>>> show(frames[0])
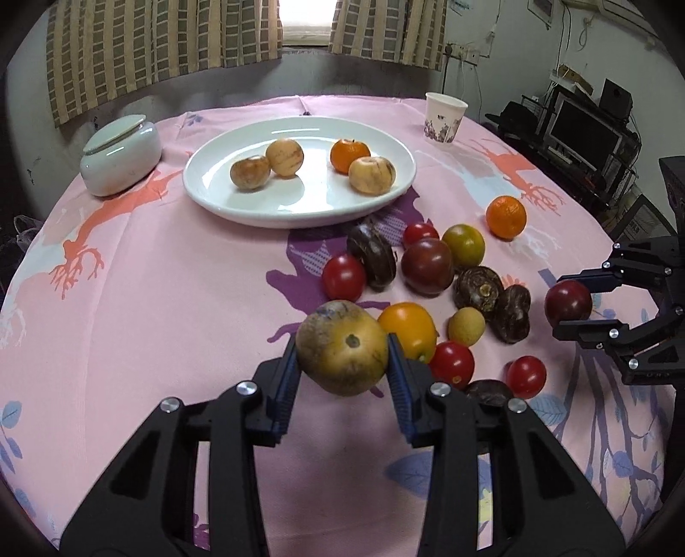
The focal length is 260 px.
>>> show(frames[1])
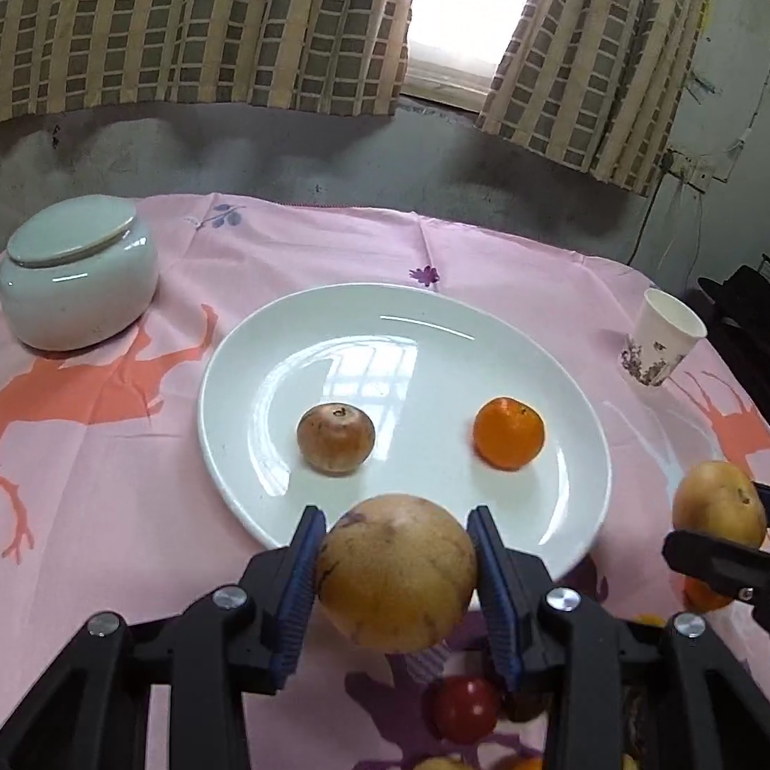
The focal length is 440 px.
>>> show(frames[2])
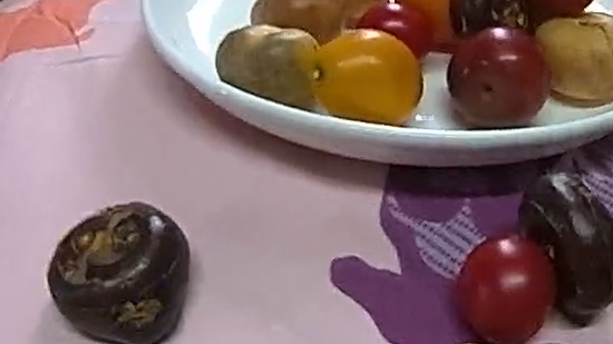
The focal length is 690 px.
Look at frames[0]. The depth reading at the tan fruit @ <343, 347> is 9.7 centimeters.
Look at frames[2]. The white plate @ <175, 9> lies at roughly 30.2 centimeters from the camera.
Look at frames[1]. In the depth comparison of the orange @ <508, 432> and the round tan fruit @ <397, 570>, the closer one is the round tan fruit.
